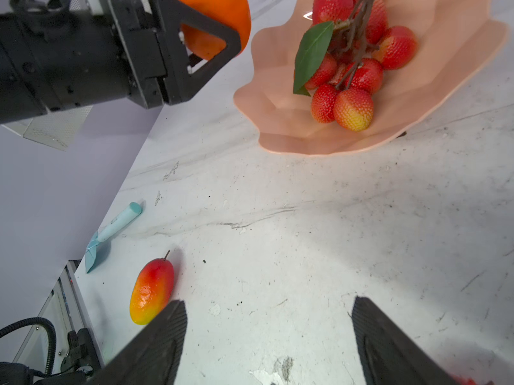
After the wrist spins the camera 180 degrees about its viewing axis, where does the fruit bowl located at x=462, y=39 appear, right or left? Left
If you cut the photo in half but wanted to keep the part of the fruit bowl located at x=462, y=39, which half would you keep, left or right? Right
